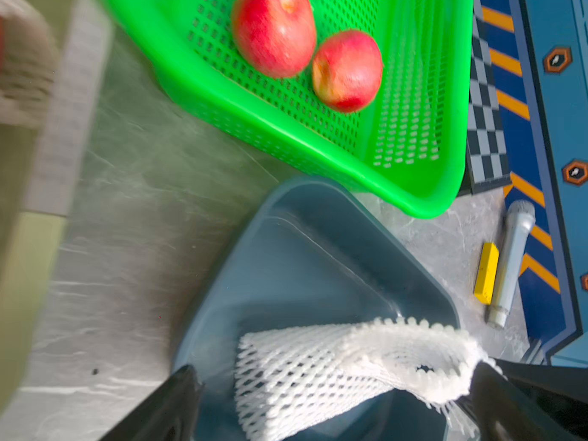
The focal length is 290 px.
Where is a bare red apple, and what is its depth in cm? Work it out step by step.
Pixel: (273, 18)
Opposite edges: (232, 36), (313, 18)
Size in pixels = √((313 - 232)² + (36 - 18)²) = 83 px
Real size ≈ 5.8 cm
Depth = focal length × real size / size in pixels = 290 × 5.8 / 83 = 20.3 cm
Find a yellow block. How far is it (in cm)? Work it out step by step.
Pixel: (483, 292)
Opposite edges: (481, 302), (492, 242)
Size in pixels = √((492 - 481)² + (302 - 242)²) = 61 px
Real size ≈ 9.4 cm
Depth = focal length × real size / size in pixels = 290 × 9.4 / 61 = 44.7 cm
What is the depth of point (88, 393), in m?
0.155
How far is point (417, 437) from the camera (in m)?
0.266
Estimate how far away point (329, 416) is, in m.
0.205
